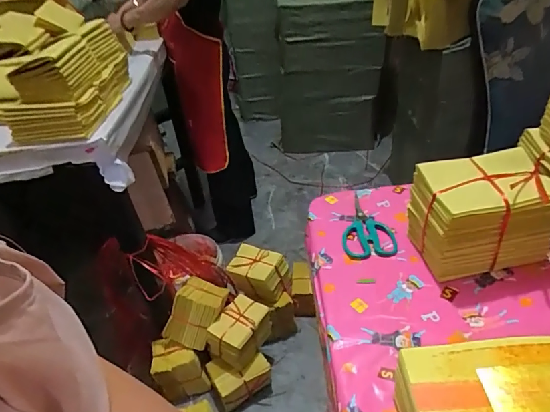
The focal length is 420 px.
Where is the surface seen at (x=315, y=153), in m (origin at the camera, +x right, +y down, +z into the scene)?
(0.234, -0.295, 2.364)

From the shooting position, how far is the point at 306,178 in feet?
7.15

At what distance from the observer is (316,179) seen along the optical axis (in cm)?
214.4

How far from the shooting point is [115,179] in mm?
961

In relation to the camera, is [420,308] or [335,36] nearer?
[420,308]

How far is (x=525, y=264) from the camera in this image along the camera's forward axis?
58.1cm

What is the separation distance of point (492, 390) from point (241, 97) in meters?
2.53

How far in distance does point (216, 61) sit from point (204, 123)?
245mm

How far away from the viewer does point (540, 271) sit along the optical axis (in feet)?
1.88

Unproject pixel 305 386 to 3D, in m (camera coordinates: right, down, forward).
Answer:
(0.093, 0.554, 1.267)

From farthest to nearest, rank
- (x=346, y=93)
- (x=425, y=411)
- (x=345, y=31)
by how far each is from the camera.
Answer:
(x=346, y=93), (x=345, y=31), (x=425, y=411)

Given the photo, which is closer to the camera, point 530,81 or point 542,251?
point 542,251

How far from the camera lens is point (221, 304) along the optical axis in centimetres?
125.6

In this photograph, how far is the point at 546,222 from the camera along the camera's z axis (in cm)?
53.3

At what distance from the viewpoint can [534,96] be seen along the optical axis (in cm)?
120.5

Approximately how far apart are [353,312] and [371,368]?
3.43 inches

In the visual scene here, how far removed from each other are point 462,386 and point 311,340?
1.05 m

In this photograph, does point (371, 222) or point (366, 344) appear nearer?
point (366, 344)

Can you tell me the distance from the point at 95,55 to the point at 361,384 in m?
1.02

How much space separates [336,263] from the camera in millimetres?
637

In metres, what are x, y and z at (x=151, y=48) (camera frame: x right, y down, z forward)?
(-0.439, -0.561, 1.508)

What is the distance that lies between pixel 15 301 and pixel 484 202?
500 mm

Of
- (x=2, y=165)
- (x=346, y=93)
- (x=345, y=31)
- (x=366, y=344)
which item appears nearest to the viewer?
(x=366, y=344)
